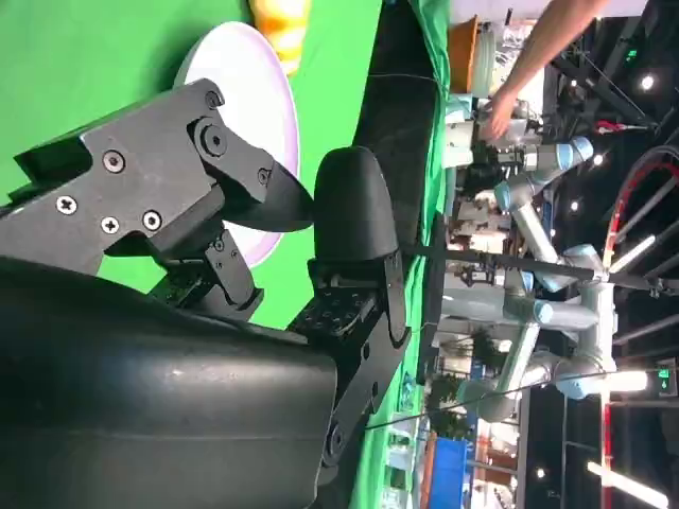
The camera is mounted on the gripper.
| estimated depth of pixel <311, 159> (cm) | 51.7 |
